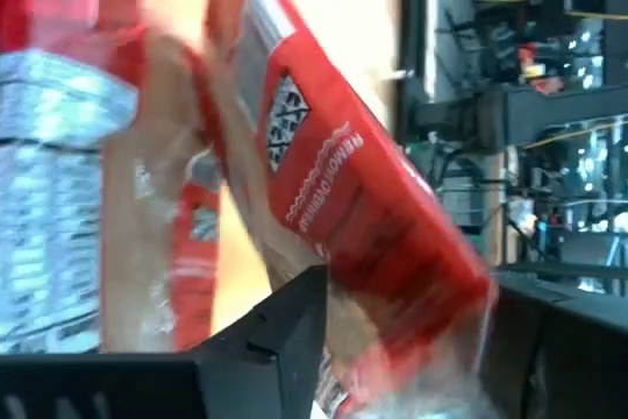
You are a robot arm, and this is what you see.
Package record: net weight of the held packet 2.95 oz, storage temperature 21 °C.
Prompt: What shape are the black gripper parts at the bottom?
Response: They are angular and blocky, with straight edges.

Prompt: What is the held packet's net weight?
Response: 2.95 oz

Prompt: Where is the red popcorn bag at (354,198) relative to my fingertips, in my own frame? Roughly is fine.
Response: Left by 8 mm / up by 27 mm / back by 9 mm

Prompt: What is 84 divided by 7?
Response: 12

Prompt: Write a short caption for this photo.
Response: A robot gripper holds a red and brown package in clear wrap, with a cluttered workspace behind it.

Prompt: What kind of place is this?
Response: A cluttered workshop or lab

